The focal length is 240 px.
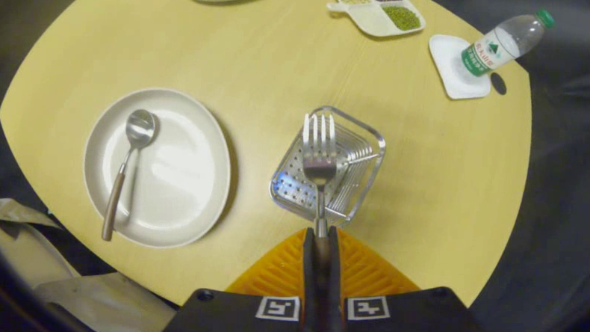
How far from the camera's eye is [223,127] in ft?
0.982

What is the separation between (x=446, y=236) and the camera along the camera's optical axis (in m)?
0.309

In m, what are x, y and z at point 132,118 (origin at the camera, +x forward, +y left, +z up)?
(0.268, 0.219, 0.062)

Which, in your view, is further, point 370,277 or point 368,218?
point 368,218

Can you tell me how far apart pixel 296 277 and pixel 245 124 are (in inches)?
9.51

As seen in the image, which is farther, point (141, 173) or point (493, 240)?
point (493, 240)

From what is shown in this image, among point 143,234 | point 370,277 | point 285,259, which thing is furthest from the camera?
point 143,234

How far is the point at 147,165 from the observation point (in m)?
0.280

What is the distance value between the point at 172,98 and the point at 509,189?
562mm

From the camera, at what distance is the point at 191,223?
10.95 inches

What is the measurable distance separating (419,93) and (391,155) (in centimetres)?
12.5

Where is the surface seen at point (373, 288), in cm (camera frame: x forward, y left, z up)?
(8.5, -3.0, -5.9)

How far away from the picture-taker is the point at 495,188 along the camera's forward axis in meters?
0.316

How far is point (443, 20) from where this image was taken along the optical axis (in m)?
0.343

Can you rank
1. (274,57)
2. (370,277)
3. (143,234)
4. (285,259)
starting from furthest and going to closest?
(274,57), (143,234), (285,259), (370,277)

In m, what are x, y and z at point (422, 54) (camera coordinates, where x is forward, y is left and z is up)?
(0.328, -0.211, 0.210)

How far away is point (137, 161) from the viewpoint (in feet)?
0.910

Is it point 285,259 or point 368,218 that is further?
point 368,218

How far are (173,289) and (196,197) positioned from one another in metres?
0.182

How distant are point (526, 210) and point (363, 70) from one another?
45.6 centimetres

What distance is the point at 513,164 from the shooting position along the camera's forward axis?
31.9cm

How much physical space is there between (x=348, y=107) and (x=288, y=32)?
161mm

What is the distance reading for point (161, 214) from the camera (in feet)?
0.912
